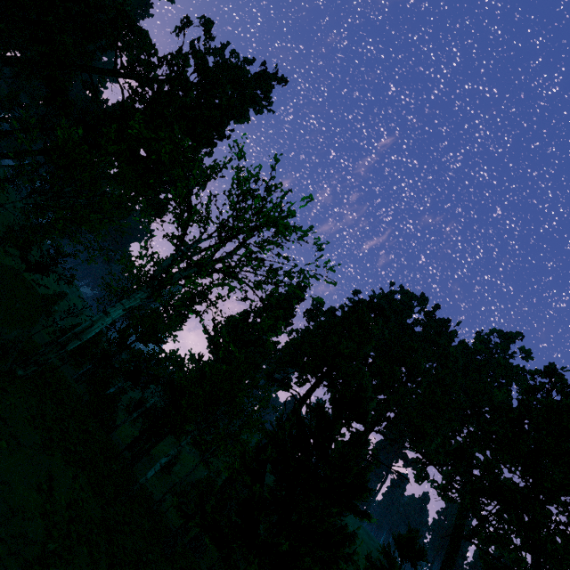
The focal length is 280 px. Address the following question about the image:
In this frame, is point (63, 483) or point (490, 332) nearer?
point (63, 483)

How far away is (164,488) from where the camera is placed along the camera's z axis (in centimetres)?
4088

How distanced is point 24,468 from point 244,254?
13.9 meters

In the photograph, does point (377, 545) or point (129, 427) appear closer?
point (129, 427)

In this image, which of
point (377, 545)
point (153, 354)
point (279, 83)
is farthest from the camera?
point (377, 545)

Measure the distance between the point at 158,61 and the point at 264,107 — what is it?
16.9 m

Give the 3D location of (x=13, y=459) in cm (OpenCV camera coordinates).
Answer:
(-1085, 697, 1141)

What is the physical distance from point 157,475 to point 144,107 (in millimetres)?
49412

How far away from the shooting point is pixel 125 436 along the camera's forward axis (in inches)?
1881

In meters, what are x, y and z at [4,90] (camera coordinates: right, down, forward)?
(-67.84, -46.99, 68.81)

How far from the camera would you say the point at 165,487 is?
136ft

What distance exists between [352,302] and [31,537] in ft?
75.2

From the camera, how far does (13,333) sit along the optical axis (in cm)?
1252

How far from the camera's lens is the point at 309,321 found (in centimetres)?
4938

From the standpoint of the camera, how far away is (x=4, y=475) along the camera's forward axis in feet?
34.7

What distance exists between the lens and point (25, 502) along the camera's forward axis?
1057 centimetres

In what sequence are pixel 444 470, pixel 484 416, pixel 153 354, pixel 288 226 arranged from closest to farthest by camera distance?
pixel 288 226
pixel 444 470
pixel 153 354
pixel 484 416

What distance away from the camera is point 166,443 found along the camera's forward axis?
57969 mm

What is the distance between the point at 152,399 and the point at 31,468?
24.4 metres

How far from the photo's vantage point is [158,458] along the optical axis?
48062 mm

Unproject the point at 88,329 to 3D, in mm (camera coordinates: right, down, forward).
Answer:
(-11703, 2627, 16984)

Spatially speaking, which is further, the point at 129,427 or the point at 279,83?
the point at 129,427

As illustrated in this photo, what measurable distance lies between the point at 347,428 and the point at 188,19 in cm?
4268
